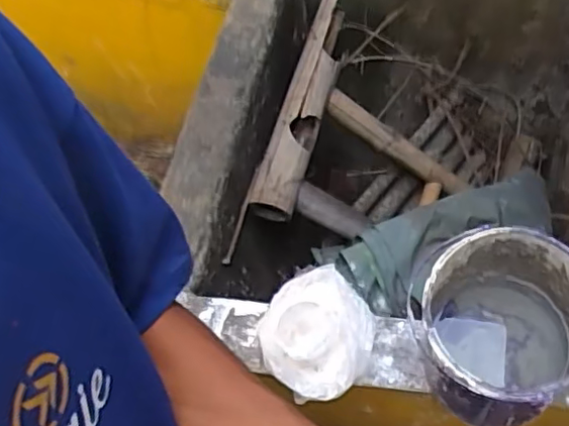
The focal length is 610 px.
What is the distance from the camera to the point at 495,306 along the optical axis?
73.8 centimetres

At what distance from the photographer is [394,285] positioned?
1061 millimetres

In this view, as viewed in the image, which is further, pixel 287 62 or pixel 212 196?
pixel 287 62

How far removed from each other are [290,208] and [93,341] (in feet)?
2.418

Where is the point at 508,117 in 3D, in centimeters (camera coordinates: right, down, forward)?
(55.9, -24.1, 145.5)

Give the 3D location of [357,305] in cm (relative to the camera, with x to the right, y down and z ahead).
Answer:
(9.2, 11.5, 75.1)

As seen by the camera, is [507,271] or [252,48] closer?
[507,271]

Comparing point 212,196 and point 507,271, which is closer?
point 507,271

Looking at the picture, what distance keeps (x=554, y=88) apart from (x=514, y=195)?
434 millimetres

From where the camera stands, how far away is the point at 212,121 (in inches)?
39.33

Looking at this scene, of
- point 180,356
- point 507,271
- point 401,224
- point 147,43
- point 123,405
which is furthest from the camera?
point 147,43

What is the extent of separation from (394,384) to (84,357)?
1.661 feet

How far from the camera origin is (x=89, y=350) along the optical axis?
325mm

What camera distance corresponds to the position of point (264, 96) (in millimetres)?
1143

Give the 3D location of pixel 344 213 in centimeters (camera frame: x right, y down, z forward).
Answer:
(11.4, 0.1, 113.3)

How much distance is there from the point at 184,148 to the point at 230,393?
63.3cm

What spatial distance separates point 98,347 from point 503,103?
1.312 meters

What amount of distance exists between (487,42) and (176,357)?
3.698ft

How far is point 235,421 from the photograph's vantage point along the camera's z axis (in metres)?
0.410

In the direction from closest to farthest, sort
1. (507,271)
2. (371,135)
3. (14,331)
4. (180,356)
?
(14,331) < (180,356) < (507,271) < (371,135)

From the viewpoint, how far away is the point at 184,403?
41.9 cm

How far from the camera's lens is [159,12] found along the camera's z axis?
4.781 feet

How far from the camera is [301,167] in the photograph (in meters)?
1.073
